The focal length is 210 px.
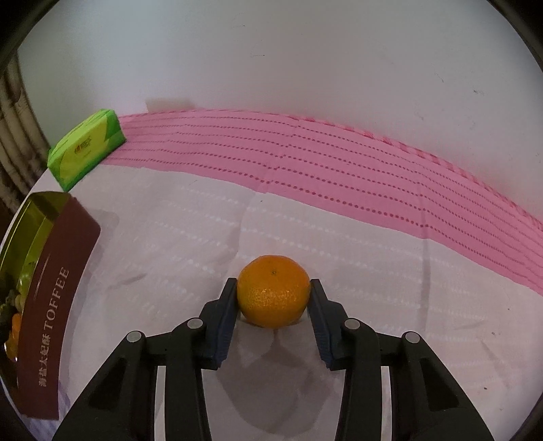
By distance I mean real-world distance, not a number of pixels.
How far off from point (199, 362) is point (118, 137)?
1.106ft

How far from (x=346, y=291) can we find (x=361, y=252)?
0.110 feet

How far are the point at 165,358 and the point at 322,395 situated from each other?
0.09 metres

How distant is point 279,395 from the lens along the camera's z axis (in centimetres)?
9.1

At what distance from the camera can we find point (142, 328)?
0.362 feet

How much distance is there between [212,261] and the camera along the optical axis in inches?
5.52

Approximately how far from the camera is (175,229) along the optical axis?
155 millimetres

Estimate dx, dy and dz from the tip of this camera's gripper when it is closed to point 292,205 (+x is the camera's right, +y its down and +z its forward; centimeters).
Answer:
(1.4, -5.6, 3.7)

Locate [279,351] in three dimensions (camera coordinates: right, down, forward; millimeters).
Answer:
(4, 72, 107)

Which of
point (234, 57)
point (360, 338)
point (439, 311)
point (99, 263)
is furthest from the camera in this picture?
point (234, 57)

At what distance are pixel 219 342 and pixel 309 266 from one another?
84 mm

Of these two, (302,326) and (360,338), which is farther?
(302,326)

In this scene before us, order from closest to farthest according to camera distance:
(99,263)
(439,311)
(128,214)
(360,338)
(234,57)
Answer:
(360,338) → (439,311) → (99,263) → (128,214) → (234,57)

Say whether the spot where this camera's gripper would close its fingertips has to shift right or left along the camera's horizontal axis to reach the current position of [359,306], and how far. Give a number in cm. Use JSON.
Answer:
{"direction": "right", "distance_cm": 5.5}

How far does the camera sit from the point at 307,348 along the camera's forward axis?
108mm

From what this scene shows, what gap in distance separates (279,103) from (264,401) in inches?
12.35

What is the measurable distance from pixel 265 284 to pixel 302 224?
71 millimetres

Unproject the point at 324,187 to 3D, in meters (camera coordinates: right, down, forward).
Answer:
(0.045, -0.037, 0.178)

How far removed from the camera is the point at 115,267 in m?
0.14

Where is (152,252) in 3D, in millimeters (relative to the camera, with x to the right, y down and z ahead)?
(-95, 18, 143)

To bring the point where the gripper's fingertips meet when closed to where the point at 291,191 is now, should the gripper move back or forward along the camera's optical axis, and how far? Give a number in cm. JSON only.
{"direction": "forward", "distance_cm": 4.6}

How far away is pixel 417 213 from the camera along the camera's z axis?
0.16m

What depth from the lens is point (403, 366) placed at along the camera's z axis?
0.172 ft

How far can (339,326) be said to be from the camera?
0.08 m

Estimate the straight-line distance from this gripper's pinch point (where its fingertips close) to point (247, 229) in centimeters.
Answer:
4.9

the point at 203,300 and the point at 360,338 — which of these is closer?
the point at 360,338
